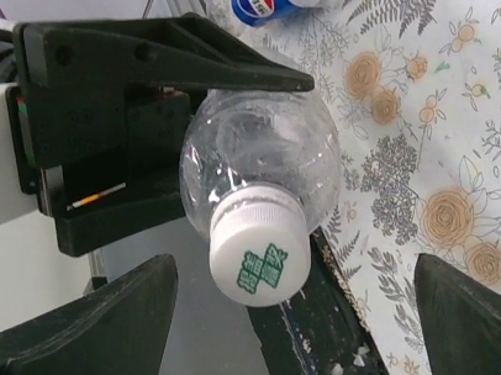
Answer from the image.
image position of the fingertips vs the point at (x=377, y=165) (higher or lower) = lower
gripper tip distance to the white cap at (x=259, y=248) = 0.6 inches
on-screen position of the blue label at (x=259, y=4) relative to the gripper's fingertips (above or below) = above
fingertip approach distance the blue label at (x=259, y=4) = 13.5 inches
